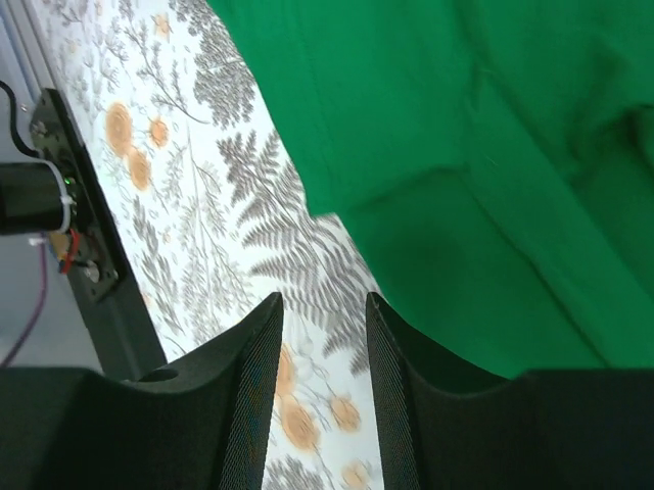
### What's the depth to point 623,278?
Maybe 12.8 centimetres.

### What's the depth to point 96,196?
Maybe 35.1 centimetres.

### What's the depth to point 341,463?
Maybe 22.2 centimetres.

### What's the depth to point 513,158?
Maybe 13.5 centimetres.

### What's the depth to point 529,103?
Maybe 13.7 centimetres.

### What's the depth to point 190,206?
Maybe 26.8 centimetres.

